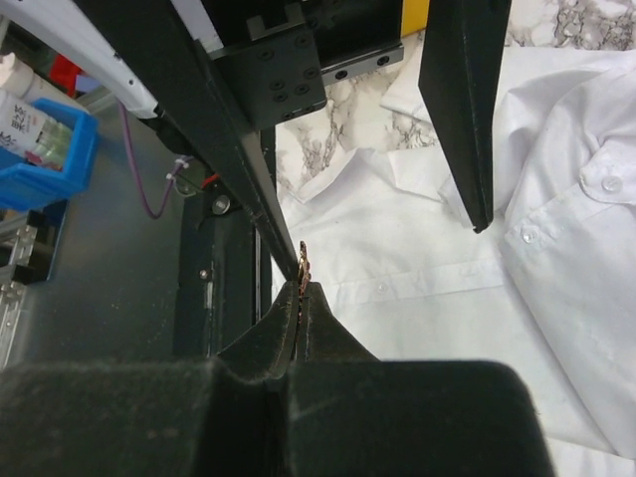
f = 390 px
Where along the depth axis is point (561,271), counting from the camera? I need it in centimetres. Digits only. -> 28
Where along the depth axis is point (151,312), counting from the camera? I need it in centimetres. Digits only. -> 55
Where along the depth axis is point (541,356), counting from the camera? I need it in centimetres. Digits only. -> 33
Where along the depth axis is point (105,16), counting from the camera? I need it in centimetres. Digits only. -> 10
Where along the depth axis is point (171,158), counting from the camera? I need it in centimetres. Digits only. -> 66
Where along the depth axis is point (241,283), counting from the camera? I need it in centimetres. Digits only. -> 50
